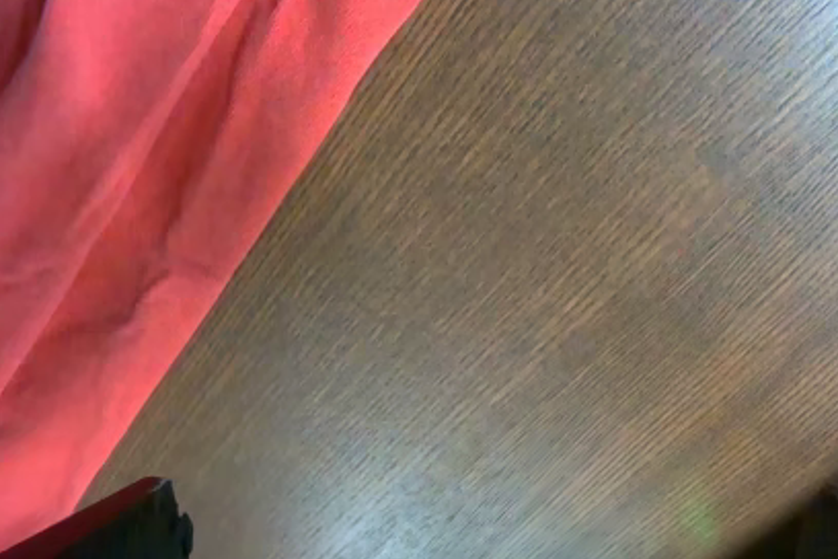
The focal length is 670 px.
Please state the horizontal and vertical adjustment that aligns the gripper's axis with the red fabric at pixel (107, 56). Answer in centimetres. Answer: left: 9.0 centimetres, up: 5.3 centimetres
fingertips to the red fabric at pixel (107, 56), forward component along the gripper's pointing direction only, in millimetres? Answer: 89 millimetres
